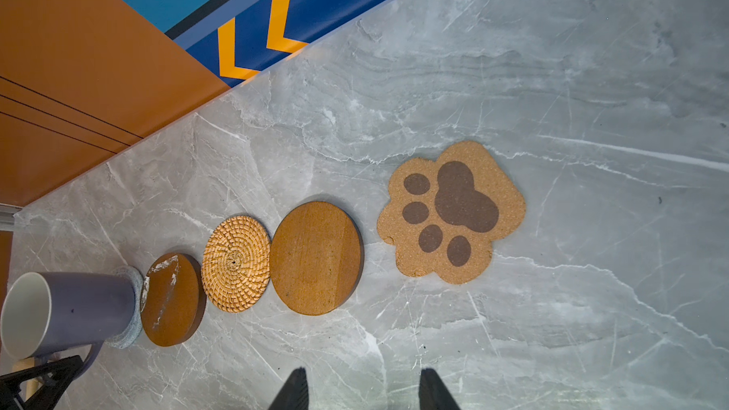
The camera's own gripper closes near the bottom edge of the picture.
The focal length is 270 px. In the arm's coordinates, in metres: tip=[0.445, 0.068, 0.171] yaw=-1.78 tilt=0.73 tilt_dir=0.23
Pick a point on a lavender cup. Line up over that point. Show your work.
Lavender cup: at (70, 312)
Going straight down, the gripper lands at: (434, 325)
Gap right in the image ~ -0.391 m
Gap up in the image ~ 0.002 m
Image right, in the arm's axes = (cos(yaw), sin(yaw)) = (cos(-1.78), sin(-1.78)) = (-0.208, -0.978)
Image up, in the arm's axes = (-sin(yaw), cos(yaw)) = (0.978, -0.208)
Move = gap right * image right + gap up * image up = -0.391 * (-0.208, -0.978) + 0.002 * (0.978, -0.208) = (0.083, 0.382) m
Target = tip + move = (0.445, 0.068) + (0.083, 0.382) = (0.528, 0.450) m
Distance to move = sqrt(0.083**2 + 0.382**2) = 0.391 m
Lined up before moving (within 0.02 m)? 0.391 >= 0.02, so no
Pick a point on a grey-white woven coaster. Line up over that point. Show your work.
Grey-white woven coaster: at (131, 328)
Going straight down, the gripper lands at: (434, 325)
Gap right in the image ~ -0.406 m
Gap up in the image ~ -0.024 m
Image right, in the arm's axes = (cos(yaw), sin(yaw)) = (cos(-1.78), sin(-1.78)) = (-0.208, -0.978)
Image up, in the arm's axes = (-sin(yaw), cos(yaw)) = (0.978, -0.208)
Move = gap right * image right + gap up * image up = -0.406 * (-0.208, -0.978) + (-0.024) * (0.978, -0.208) = (0.061, 0.402) m
Target = tip + move = (0.445, 0.068) + (0.061, 0.402) = (0.506, 0.470) m
Distance to move = sqrt(0.061**2 + 0.402**2) = 0.407 m
Lined up before moving (within 0.02 m)? 0.407 >= 0.02, so no
